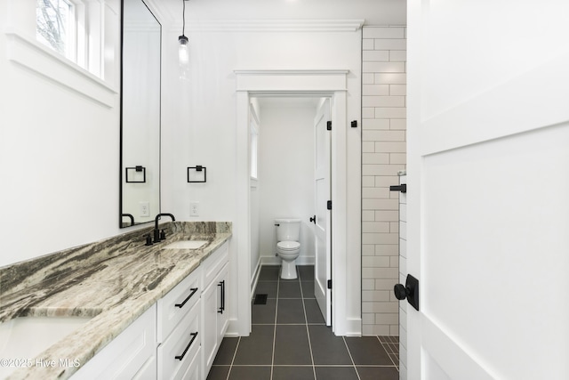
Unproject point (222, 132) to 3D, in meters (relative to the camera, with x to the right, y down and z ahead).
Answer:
(-0.55, -0.51, 2.15)

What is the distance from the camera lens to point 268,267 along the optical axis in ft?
12.5

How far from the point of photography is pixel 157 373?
0.94 meters

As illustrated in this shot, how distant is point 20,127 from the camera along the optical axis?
0.99 m

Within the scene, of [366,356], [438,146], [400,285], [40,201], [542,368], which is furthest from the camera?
[366,356]

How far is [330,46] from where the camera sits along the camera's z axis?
83.8 inches

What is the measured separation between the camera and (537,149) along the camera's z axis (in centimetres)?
35

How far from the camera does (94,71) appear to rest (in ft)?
4.69

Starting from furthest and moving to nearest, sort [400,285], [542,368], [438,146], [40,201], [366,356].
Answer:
[366,356] → [40,201] → [400,285] → [438,146] → [542,368]

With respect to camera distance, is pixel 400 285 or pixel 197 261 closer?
pixel 400 285

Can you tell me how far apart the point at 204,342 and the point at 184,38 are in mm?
2161

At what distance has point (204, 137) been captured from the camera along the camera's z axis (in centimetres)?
215

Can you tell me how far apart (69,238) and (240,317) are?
1.42 m

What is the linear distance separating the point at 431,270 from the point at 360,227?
5.15 ft

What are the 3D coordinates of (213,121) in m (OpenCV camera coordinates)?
(-0.63, -0.61, 2.14)

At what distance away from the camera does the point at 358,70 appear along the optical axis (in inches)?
84.1

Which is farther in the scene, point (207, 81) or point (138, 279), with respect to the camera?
point (207, 81)

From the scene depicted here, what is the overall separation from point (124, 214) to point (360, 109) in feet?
6.61

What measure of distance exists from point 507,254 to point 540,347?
0.13 metres

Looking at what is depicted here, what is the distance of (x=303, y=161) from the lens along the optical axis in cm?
397

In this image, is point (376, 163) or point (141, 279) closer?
point (141, 279)

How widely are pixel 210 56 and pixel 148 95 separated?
2.15 feet

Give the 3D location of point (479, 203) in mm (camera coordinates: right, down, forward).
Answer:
(364, 25, 450)
